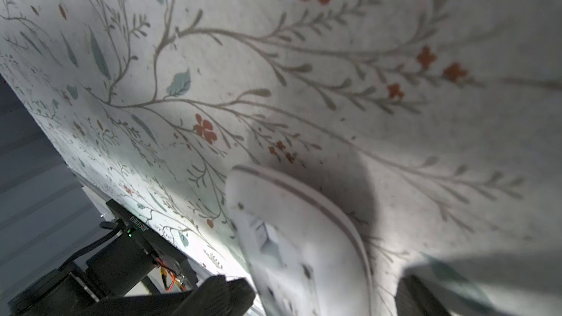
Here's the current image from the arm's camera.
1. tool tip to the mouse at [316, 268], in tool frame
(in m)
right by 0.000 metres, up by 0.016 metres, back by 0.004 metres
